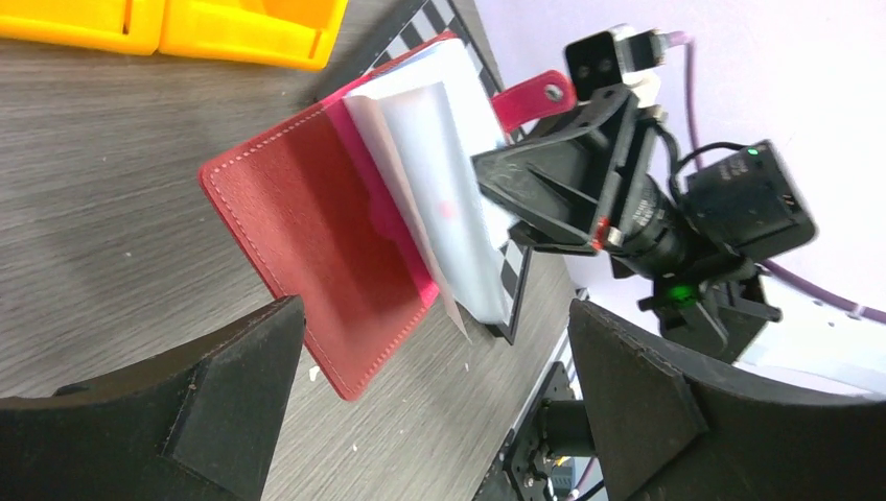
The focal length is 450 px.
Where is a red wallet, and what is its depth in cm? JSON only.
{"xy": [294, 187], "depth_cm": 15.6}
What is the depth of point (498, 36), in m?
0.68
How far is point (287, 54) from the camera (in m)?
0.30
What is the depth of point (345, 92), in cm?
18.3
